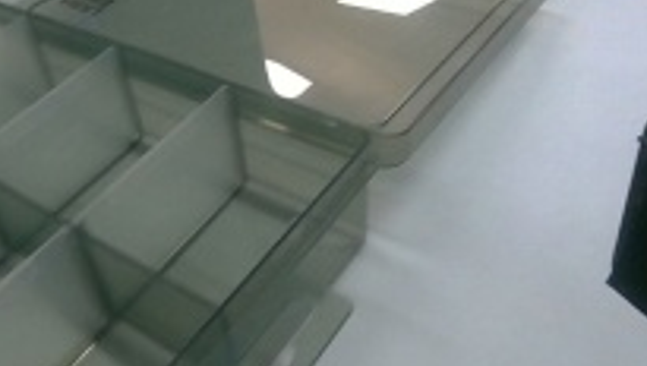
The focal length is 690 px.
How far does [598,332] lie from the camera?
0.19 meters

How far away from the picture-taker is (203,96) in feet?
0.70

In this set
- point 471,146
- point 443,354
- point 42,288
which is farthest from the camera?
point 471,146

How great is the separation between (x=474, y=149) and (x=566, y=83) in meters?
0.05

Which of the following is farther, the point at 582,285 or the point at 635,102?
the point at 635,102

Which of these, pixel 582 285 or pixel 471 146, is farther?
pixel 471 146

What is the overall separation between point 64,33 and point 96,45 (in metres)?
0.02

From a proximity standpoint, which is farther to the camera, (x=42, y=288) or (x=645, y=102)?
(x=645, y=102)

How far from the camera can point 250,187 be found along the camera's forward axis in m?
0.23

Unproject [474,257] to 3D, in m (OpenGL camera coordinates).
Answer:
(0.042, -0.021, -0.206)

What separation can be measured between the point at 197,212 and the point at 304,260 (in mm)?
59

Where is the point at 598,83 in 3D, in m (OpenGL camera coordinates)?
(0.095, 0.036, -0.257)

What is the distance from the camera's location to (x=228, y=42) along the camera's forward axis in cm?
29.3

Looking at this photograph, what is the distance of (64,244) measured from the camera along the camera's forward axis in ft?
0.54

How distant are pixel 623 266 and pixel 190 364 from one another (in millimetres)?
83

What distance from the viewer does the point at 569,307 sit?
0.19m

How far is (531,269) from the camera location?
202mm

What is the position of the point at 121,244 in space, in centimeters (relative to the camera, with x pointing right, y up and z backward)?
(-5.6, -1.7, -18.4)

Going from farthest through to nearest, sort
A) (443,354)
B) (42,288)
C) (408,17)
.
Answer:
(408,17) → (443,354) → (42,288)

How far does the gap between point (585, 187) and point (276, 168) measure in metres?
0.10

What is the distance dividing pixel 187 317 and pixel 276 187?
0.08m

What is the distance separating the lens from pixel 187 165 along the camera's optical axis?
0.20 meters

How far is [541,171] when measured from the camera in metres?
0.23
